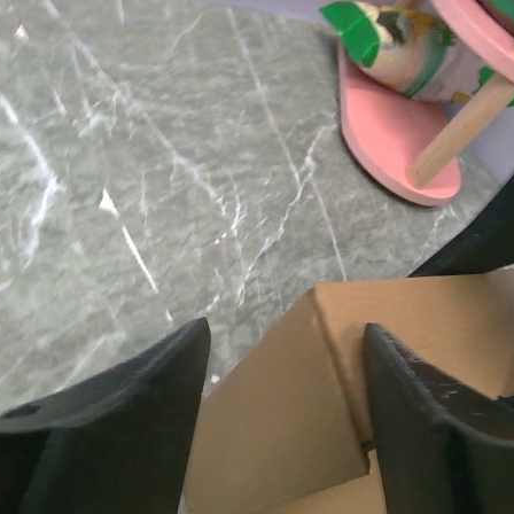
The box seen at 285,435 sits 42 mm from the gripper's fingertips.
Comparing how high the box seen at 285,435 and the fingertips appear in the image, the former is lower.
